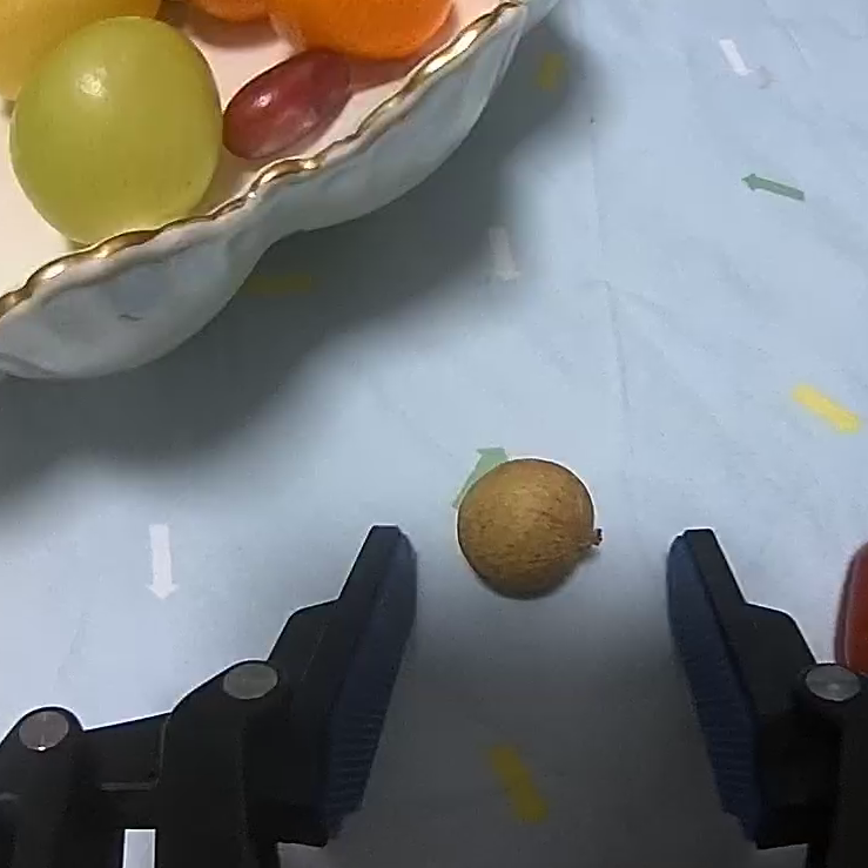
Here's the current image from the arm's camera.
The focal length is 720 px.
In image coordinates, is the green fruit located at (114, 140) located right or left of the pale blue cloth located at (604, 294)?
left

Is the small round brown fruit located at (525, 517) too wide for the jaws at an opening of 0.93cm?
yes

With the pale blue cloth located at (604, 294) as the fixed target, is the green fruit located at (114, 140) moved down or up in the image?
down

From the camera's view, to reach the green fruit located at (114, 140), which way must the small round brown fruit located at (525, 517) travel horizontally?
left

